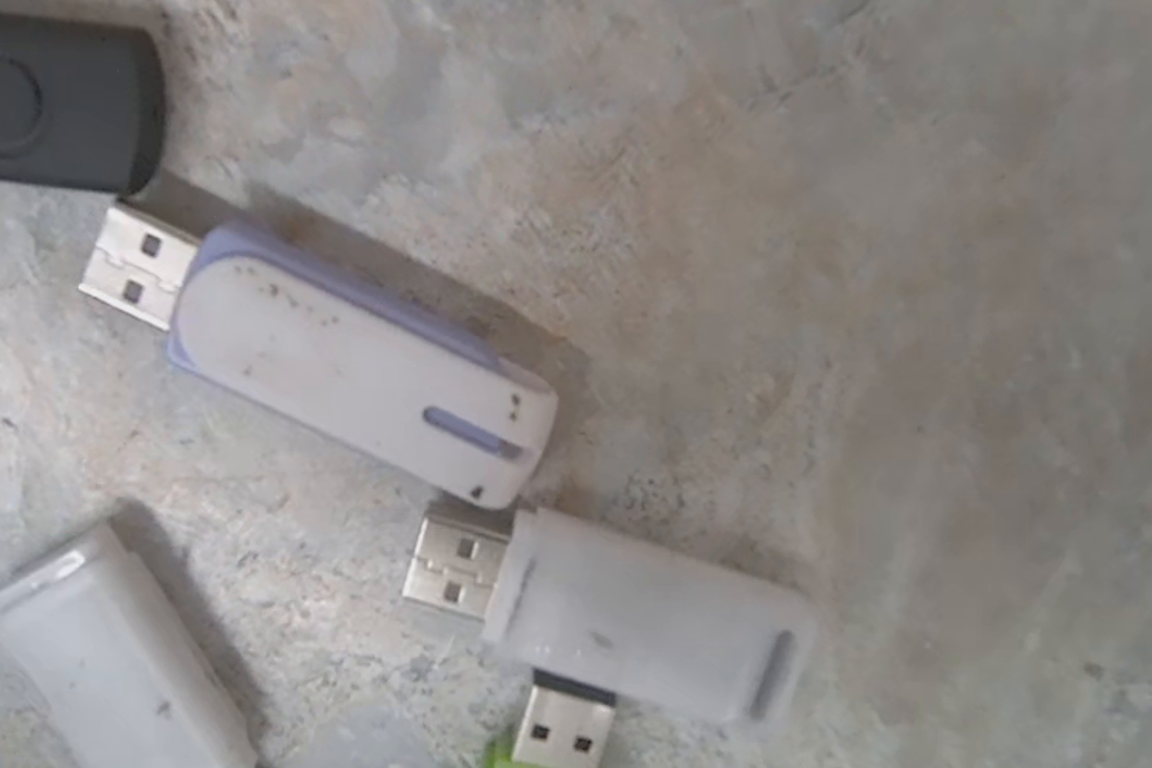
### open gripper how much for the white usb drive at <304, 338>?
1.9 cm.

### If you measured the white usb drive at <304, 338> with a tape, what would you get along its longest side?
6.1 cm.

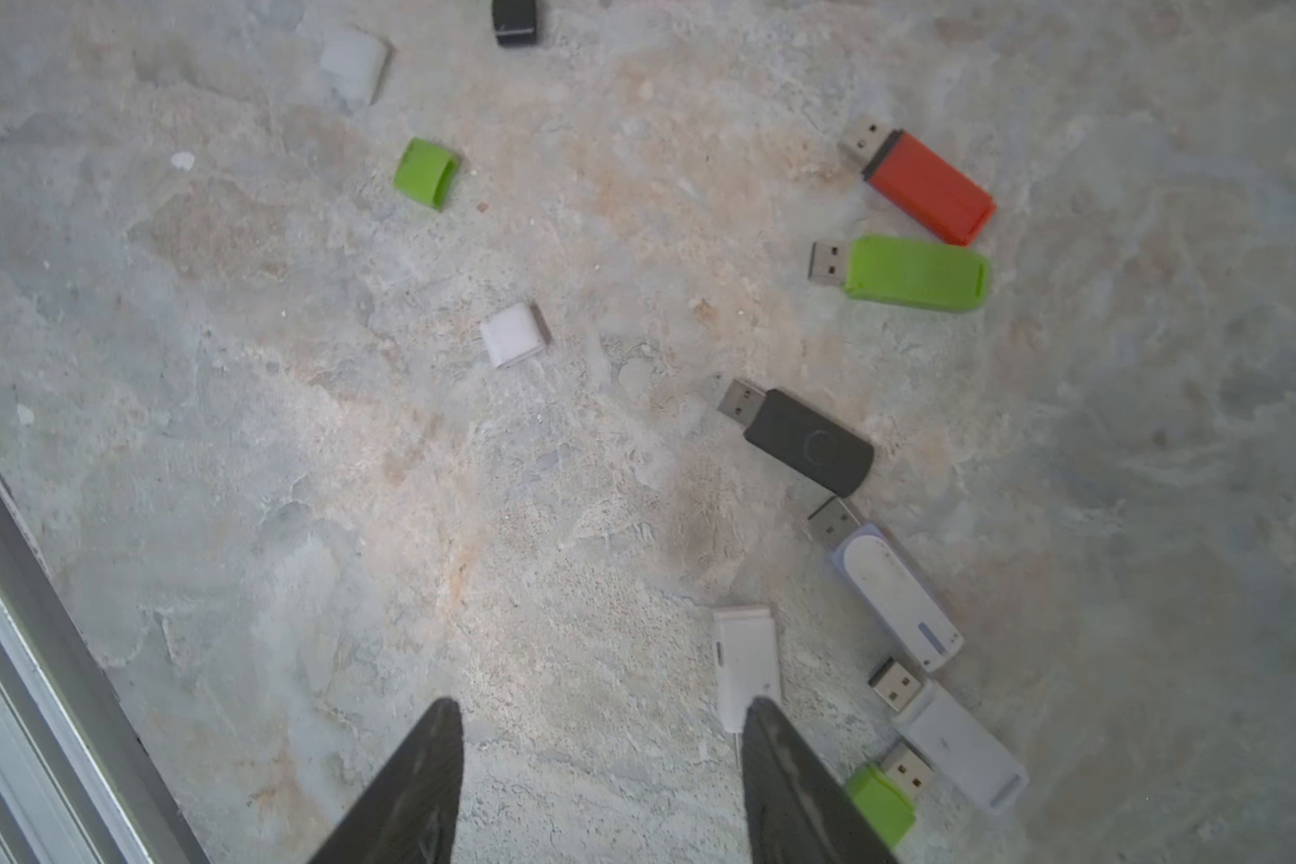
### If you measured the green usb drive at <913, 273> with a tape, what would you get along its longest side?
5.7 cm.

